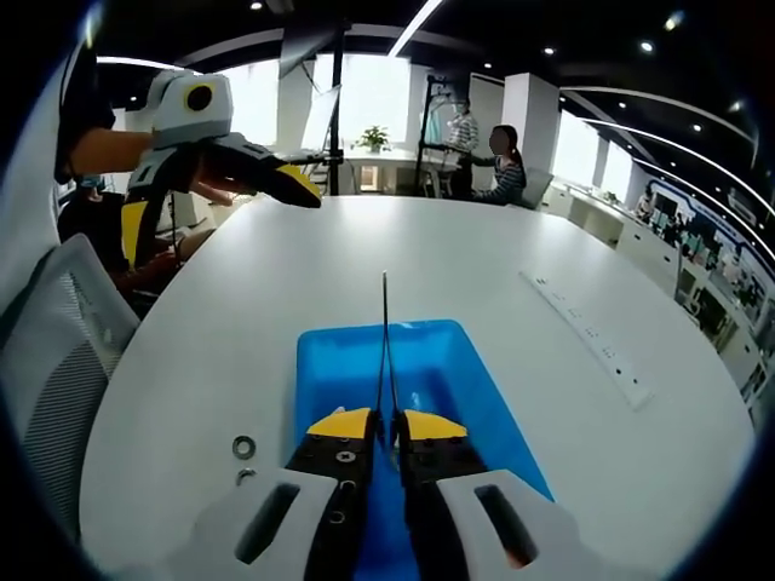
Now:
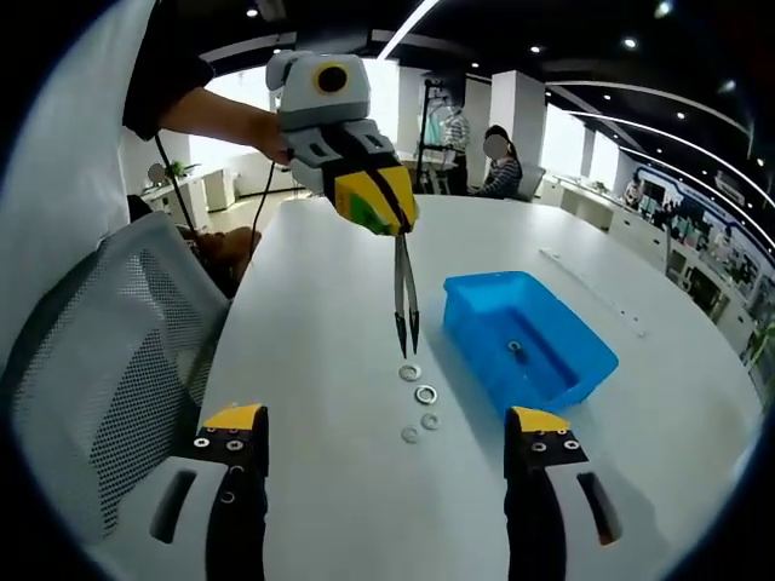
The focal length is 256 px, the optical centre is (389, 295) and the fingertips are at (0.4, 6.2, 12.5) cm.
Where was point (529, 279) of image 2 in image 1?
[460, 333]
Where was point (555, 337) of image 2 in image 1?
[474, 419]
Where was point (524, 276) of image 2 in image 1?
[454, 329]
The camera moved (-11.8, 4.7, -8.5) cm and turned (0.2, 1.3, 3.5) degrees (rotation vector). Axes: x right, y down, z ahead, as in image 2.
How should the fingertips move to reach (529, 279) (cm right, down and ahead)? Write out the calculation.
In image 1: (460, 333)
Lens distortion: too large to triangulate
Depth ≈ 27.6 cm
Right of the camera ≈ 17.0 cm
Down from the camera ≈ -2.0 cm
Offset = (right, down, depth) − fingertips = (17.0, -2.0, 27.6) − (0.4, 6.2, 12.5) = (16.6, -8.2, 15.1) cm
Between the fingers? no
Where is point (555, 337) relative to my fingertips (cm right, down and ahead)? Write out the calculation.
In image 1: (474, 419)
Lens distortion: too large to triangulate
Depth ≈ 23.7 cm
Right of the camera ≈ 18.3 cm
Down from the camera ≈ 4.6 cm
Offset = (right, down, depth) − fingertips = (18.3, 4.6, 23.7) − (0.4, 6.2, 12.5) = (17.9, -1.6, 11.2) cm
Between the fingers? no
